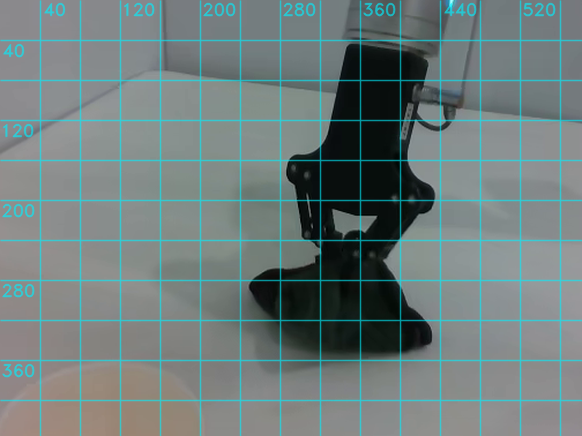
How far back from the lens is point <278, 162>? Estimated at 690 mm.
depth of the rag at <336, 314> It's 419 mm away.
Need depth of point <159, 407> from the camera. Approximately 269 mm.
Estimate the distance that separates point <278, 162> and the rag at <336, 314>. Estimated: 296 mm.
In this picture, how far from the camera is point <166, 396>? The camera is 268 mm from point <166, 396>.
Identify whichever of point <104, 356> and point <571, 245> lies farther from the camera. Point <571, 245> is further away.
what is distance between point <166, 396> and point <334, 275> Roughly 182 mm.
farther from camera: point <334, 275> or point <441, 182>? Point <441, 182>.
